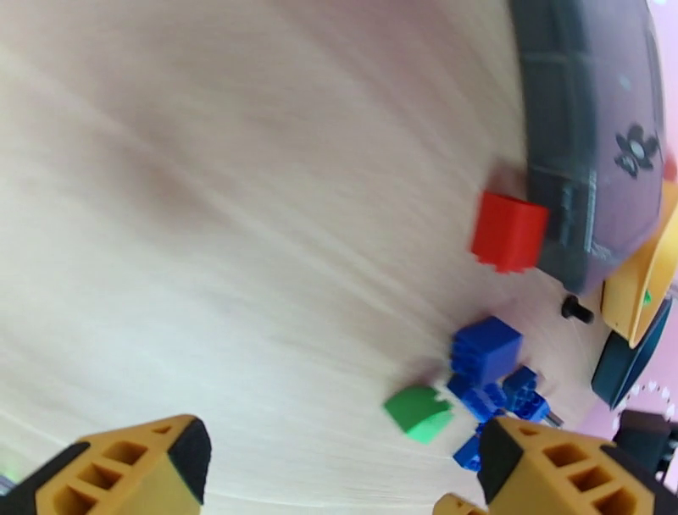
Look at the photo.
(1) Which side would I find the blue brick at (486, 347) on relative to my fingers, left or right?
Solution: I'd say right.
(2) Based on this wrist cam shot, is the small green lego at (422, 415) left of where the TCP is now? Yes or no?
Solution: no
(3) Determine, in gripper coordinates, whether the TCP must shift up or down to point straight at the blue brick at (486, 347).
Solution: In the gripper's own frame, the vertical direction toward the blue brick at (486, 347) is down.
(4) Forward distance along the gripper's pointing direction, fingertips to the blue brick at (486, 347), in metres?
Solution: 0.107 metres ahead.
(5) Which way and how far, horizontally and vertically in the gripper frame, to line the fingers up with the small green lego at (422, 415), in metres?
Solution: Move the gripper 0.050 metres right and 0.099 metres down.
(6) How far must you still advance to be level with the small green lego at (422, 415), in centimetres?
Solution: About 8.5 centimetres.
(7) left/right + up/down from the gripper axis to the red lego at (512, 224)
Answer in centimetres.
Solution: The sideways and vertical offset from the gripper's axis to the red lego at (512, 224) is 9.2 centimetres right and 2.2 centimetres up.
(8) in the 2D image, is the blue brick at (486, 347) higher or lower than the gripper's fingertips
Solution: In the 2D image, the blue brick at (486, 347) appears higher than the gripper's fingertips.
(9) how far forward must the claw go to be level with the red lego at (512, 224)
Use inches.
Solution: The red lego at (512, 224): 4.4 inches.
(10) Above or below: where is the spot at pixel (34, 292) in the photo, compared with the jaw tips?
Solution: The spot at pixel (34, 292) appears above the jaw tips in the photo.
